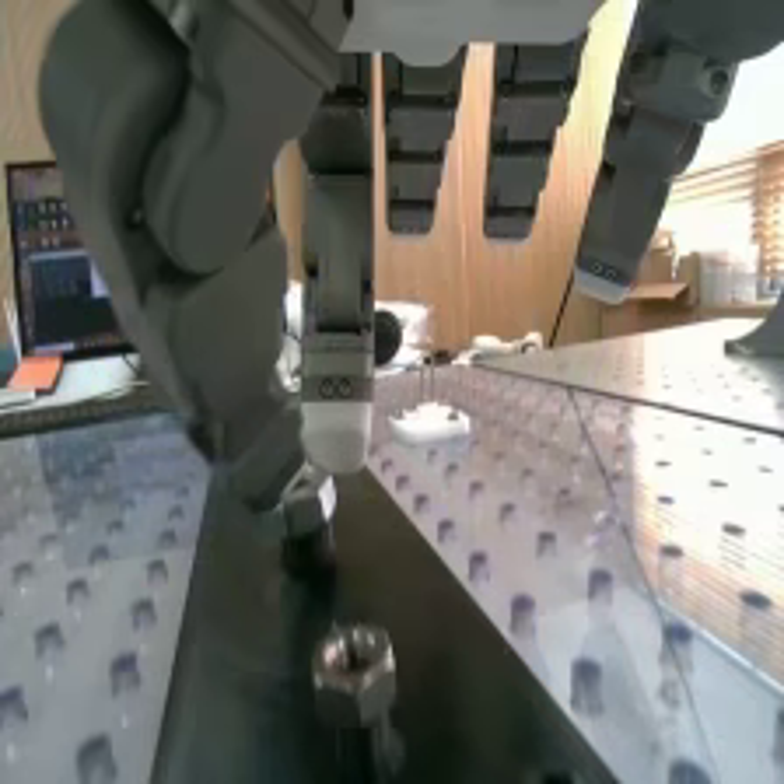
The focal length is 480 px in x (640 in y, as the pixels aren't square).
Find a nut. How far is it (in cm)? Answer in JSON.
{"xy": [355, 680], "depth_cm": 7.3}
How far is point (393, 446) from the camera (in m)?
0.272
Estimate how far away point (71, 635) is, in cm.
13.7
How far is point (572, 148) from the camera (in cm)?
316.0
